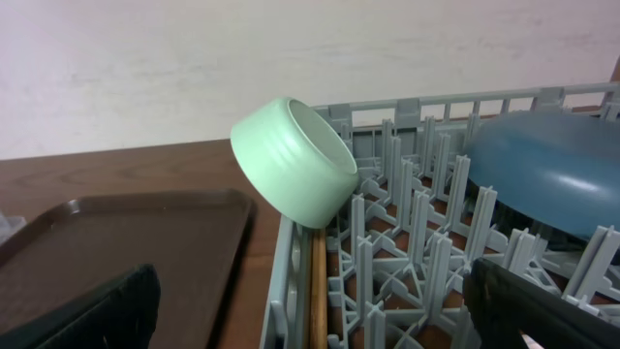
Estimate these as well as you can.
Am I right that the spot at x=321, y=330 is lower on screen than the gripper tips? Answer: yes
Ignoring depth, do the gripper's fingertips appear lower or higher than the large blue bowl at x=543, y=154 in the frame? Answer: lower
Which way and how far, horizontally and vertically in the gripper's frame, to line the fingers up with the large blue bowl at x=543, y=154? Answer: right: 195 millimetres and down: 22 millimetres
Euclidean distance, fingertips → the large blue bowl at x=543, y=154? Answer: approximately 259 millimetres
